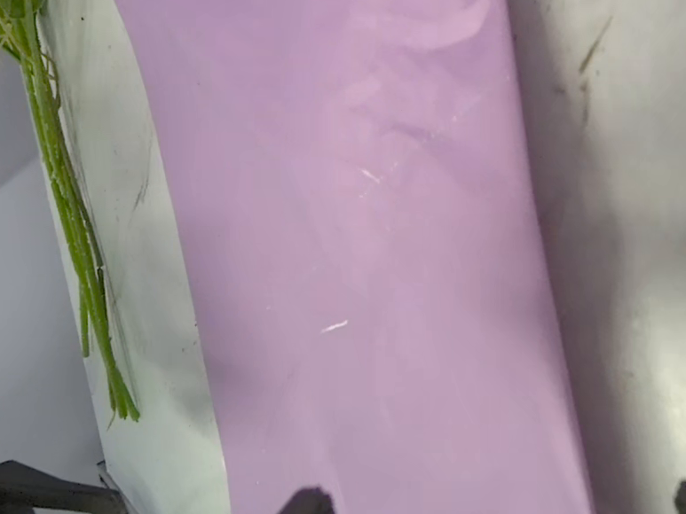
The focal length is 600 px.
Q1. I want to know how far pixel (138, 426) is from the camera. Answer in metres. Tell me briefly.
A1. Relative to the camera, pixel (138, 426) sits at a depth of 0.56 metres.

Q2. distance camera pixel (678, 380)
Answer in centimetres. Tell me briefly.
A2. Pixel (678, 380) is at a depth of 10 centimetres.

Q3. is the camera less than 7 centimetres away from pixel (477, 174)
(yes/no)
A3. no

